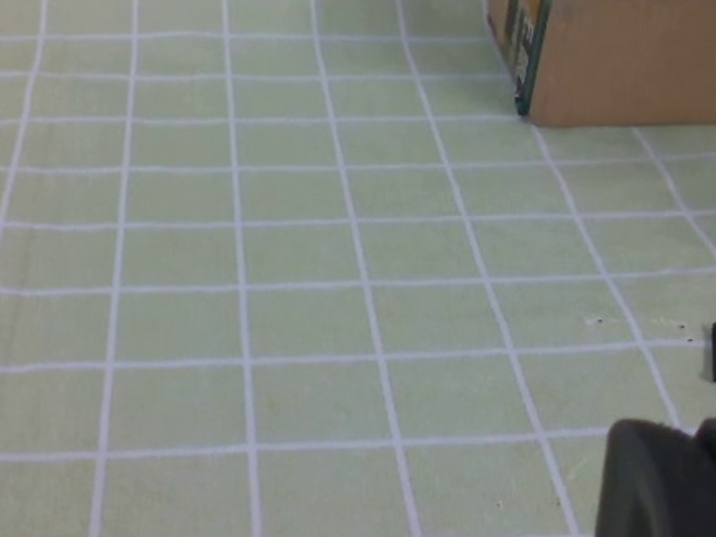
Distance, point 654,188 to point 339,404 in inches?
~7.7 inches
Distance, point 407,386 to point 560,292 in inches?
~3.3 inches
Distance, point 489,280 to point 127,10 in inches?
~10.8 inches
